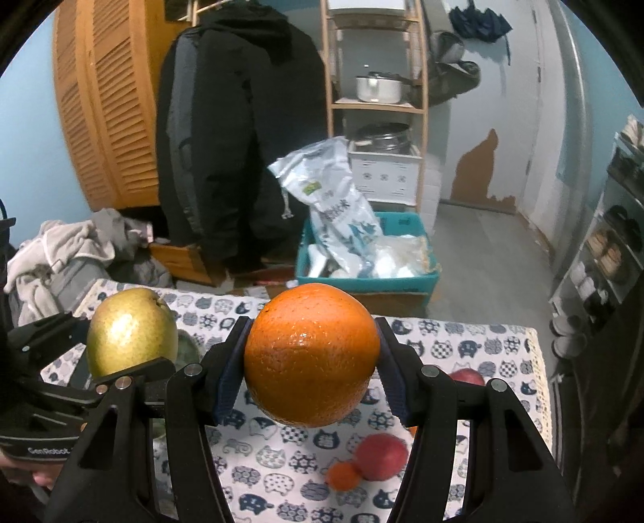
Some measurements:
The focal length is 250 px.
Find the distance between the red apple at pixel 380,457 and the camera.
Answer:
9.0 in
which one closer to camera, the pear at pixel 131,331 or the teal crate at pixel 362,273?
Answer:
the pear
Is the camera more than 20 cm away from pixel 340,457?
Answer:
yes
